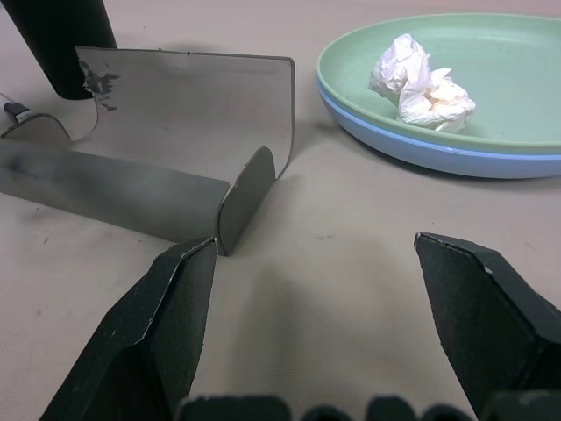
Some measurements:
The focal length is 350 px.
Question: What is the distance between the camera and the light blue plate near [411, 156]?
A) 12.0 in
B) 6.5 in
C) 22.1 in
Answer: B) 6.5 in

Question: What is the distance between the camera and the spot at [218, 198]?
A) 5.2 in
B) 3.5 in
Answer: A) 5.2 in

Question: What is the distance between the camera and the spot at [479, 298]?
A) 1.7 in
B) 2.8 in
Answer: B) 2.8 in

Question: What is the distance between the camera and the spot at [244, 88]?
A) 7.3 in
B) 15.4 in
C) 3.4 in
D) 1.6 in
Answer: A) 7.3 in

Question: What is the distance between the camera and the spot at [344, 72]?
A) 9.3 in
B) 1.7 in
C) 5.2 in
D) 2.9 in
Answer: A) 9.3 in

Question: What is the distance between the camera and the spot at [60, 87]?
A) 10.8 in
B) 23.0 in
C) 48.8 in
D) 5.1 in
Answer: A) 10.8 in

